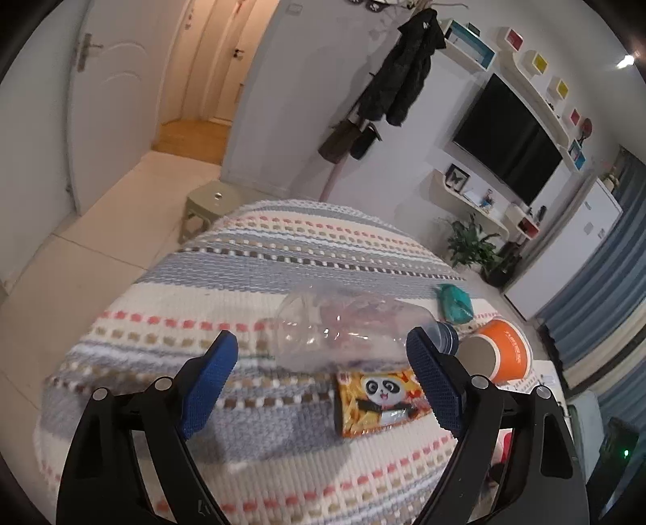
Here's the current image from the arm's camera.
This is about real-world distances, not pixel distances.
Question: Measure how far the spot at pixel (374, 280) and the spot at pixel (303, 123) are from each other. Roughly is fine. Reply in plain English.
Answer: Straight-line distance, the spot at pixel (374, 280) to the spot at pixel (303, 123): 141 cm.

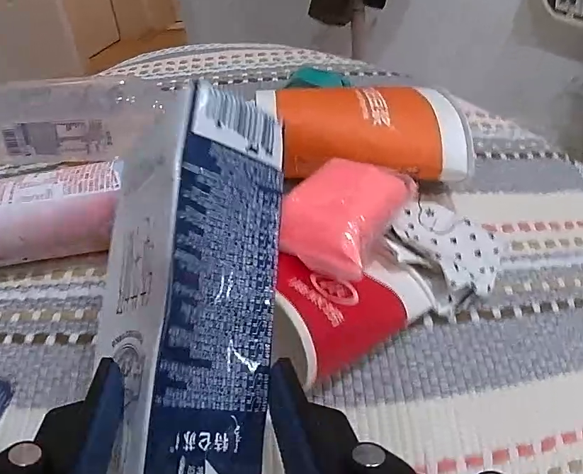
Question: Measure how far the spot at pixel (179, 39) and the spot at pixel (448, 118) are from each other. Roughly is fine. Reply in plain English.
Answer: Straight-line distance, the spot at pixel (179, 39) to the spot at pixel (448, 118): 293 cm.

